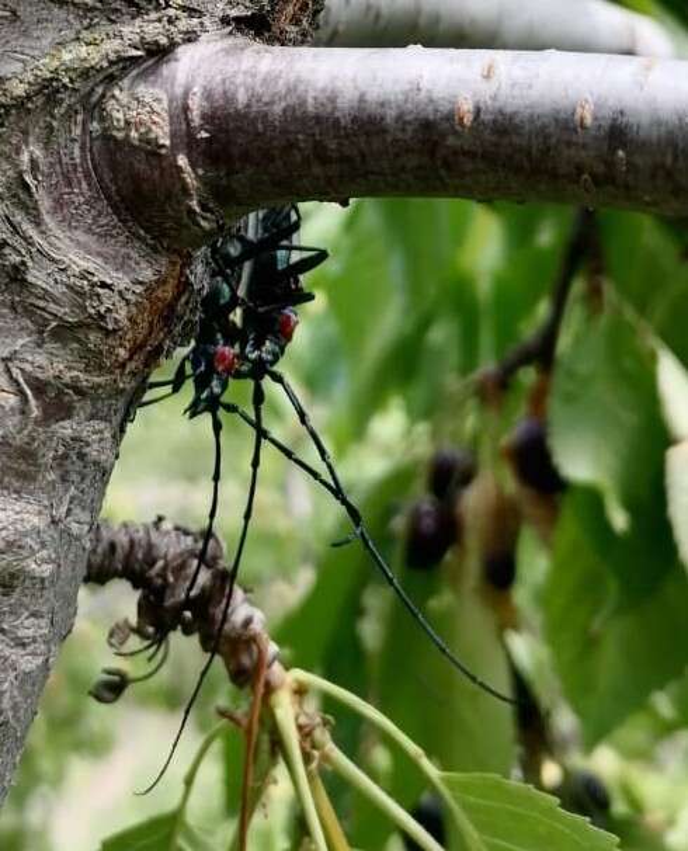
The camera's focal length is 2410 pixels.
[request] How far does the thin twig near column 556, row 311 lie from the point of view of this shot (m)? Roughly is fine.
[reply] 0.46 m
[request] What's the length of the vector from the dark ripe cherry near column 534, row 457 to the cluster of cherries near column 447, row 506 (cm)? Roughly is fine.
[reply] 2 cm
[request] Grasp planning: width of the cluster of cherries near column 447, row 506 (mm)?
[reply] 35 mm
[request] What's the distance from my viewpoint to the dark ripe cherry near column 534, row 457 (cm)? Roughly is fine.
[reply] 45 cm
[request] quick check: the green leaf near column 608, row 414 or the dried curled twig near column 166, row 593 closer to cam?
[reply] The dried curled twig
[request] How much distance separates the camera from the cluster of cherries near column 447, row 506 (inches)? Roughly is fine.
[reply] 18 in
